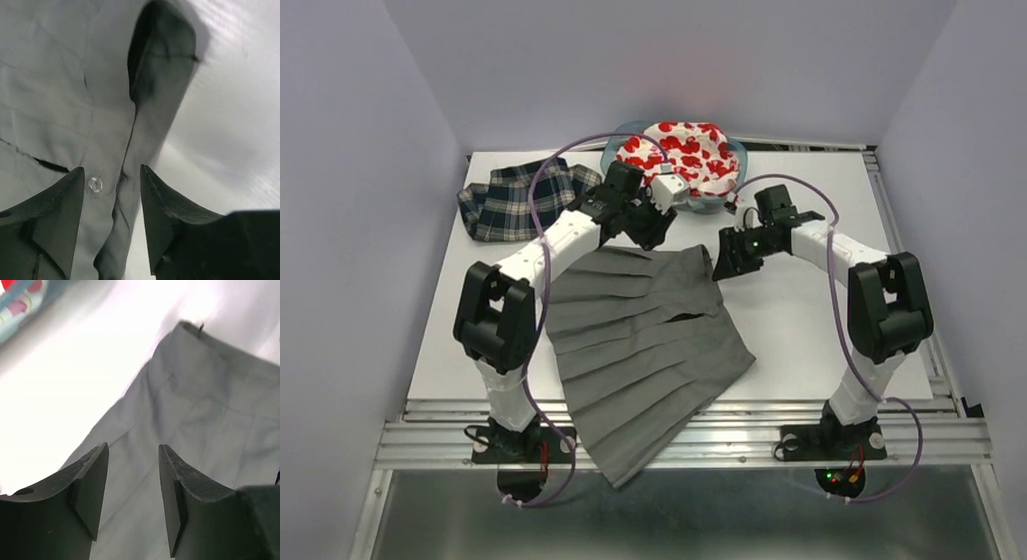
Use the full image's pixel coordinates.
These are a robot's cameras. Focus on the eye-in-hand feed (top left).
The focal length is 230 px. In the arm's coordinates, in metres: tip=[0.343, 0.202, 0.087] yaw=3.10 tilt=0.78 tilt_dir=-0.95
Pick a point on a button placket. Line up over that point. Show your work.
Button placket: pixel (111, 169)
Spot straight below the gripper: (150, 146)
Offset right in the image ~ -0.037 m
Offset up in the image ~ -0.028 m
Image right, in the arm's axes = (cos(yaw), sin(yaw)) = (cos(3.10), sin(3.10)) = (-0.999, 0.042)
Image up, in the arm's axes = (-sin(yaw), cos(yaw)) = (-0.042, -0.999)
Move = offset right * image right + offset up * image up = -0.037 * (-0.999, 0.042) + (-0.028) * (-0.042, -0.999) = (0.038, 0.026) m
Goal = tip + move = (0.343, 0.202) + (0.038, 0.026) = (0.381, 0.228) m
Distance to move = sqrt(0.038**2 + 0.026**2) = 0.046 m
Already lined up (within 0.02 m)? 0.046 >= 0.02, so no
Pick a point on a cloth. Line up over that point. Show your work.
Cloth: pixel (20, 87)
Spot straight below the gripper: (150, 146)
Offset right in the image ~ -0.151 m
Offset up in the image ~ 0.048 m
Image right, in the arm's axes = (cos(yaw), sin(yaw)) = (cos(3.10), sin(3.10)) = (-0.999, 0.042)
Image up, in the arm's axes = (-sin(yaw), cos(yaw)) = (-0.042, -0.999)
Move = offset right * image right + offset up * image up = -0.151 * (-0.999, 0.042) + 0.048 * (-0.042, -0.999) = (0.149, -0.054) m
Goal = tip + move = (0.343, 0.202) + (0.149, -0.054) = (0.492, 0.148) m
Distance to move = sqrt(0.149**2 + (-0.054)**2) = 0.158 m
Already lined up (within 0.02 m)? 0.158 >= 0.02, so no
